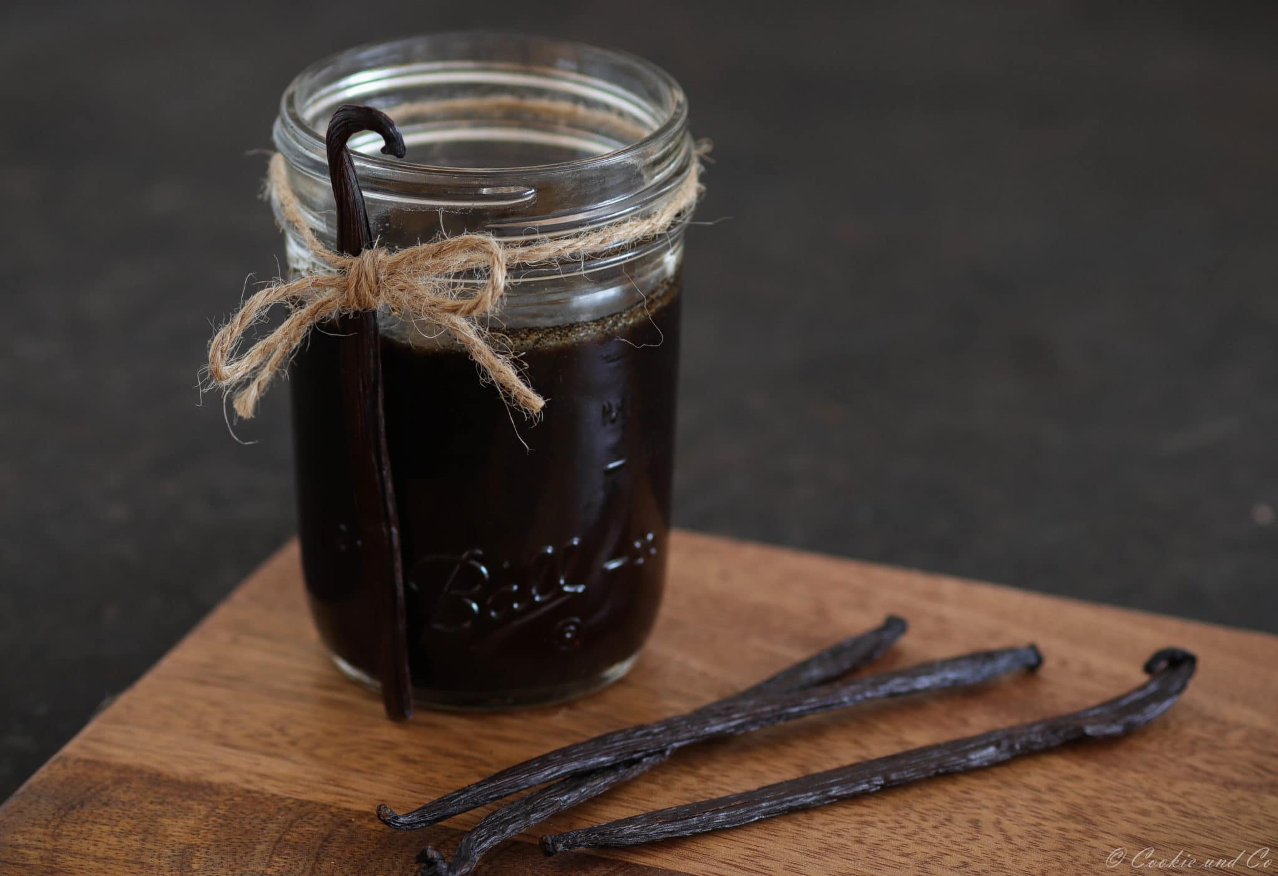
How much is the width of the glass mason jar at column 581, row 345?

The physical width of the glass mason jar at column 581, row 345 comes out to 3.0 in.

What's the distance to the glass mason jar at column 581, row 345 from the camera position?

The depth of the glass mason jar at column 581, row 345 is 16.1 in.

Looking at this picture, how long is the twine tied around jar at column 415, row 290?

The physical length of the twine tied around jar at column 415, row 290 comes to roughly 3.7 in.

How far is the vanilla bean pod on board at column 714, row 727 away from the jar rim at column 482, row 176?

A straight line from the vanilla bean pod on board at column 714, row 727 to the jar rim at column 482, row 176 would be 4.9 in long.

